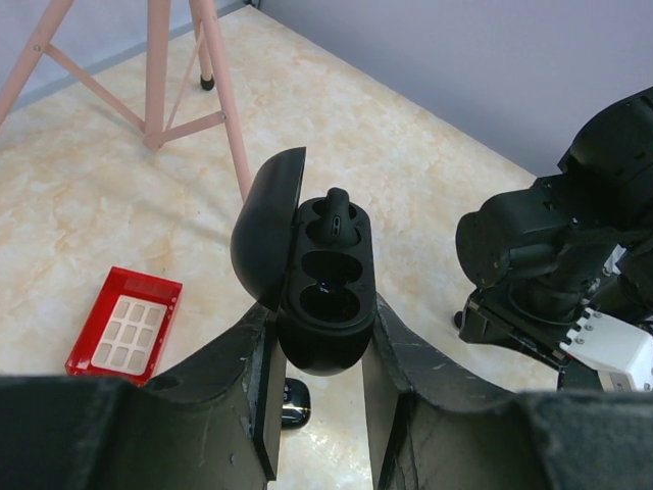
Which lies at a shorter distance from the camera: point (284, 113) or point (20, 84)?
point (20, 84)

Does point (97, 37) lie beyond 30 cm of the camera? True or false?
true

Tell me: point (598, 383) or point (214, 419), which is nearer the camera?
point (214, 419)

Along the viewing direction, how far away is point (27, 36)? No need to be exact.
51 cm

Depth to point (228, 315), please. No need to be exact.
44 cm

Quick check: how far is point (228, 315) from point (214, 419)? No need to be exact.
40 cm

